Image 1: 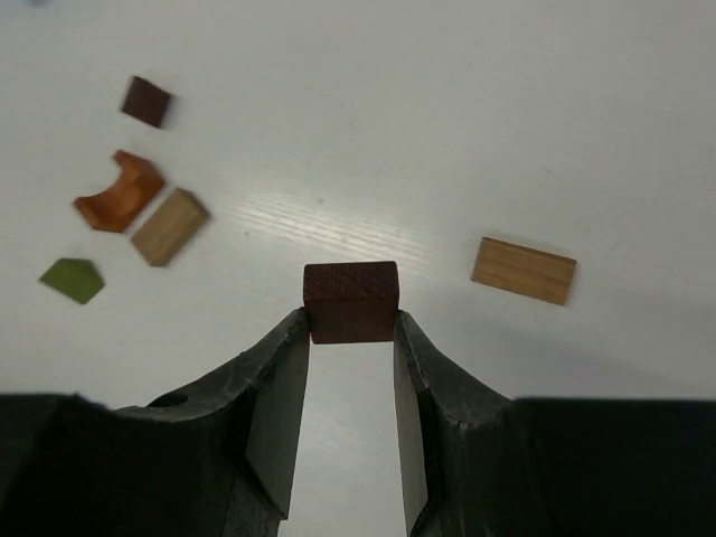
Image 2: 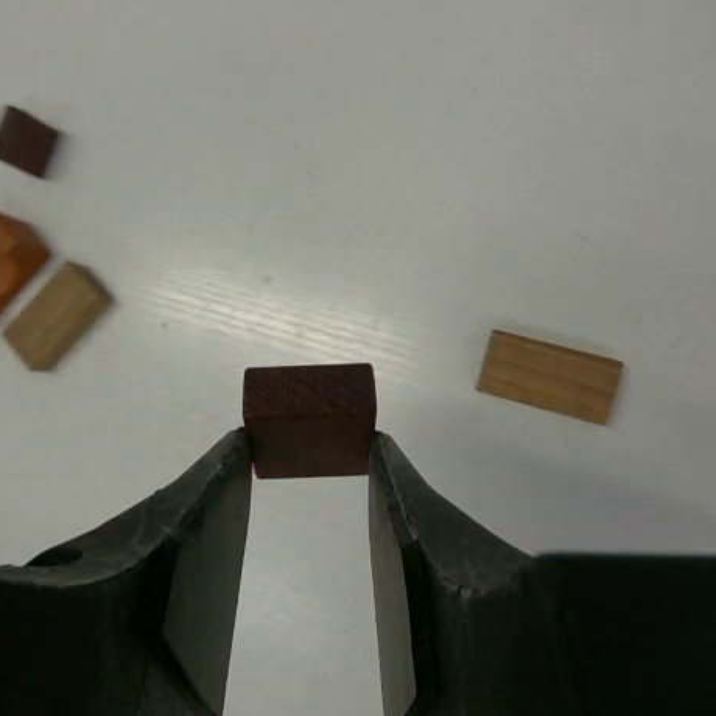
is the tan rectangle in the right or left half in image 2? right
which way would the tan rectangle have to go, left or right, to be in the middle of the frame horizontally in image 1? left
